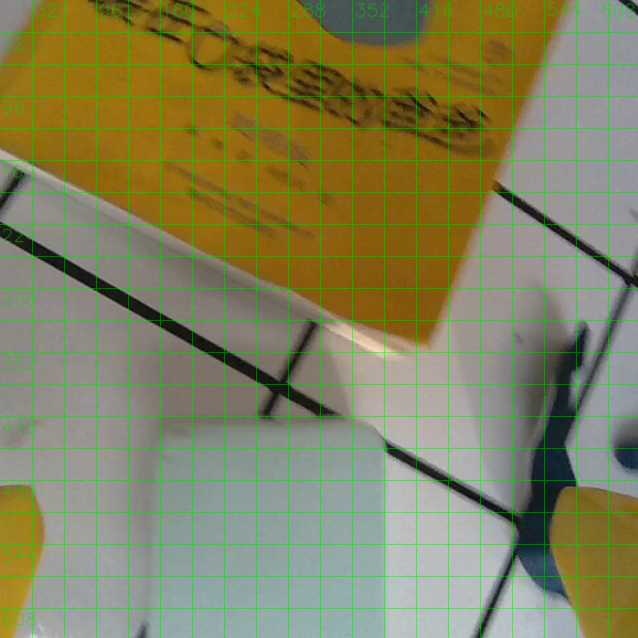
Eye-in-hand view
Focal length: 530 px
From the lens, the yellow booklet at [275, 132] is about 154 mm away.
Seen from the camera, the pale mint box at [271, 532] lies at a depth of 138 mm.
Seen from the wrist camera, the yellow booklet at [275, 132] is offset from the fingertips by 5 mm to the left.
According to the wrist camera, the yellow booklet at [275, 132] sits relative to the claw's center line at 54 mm up.
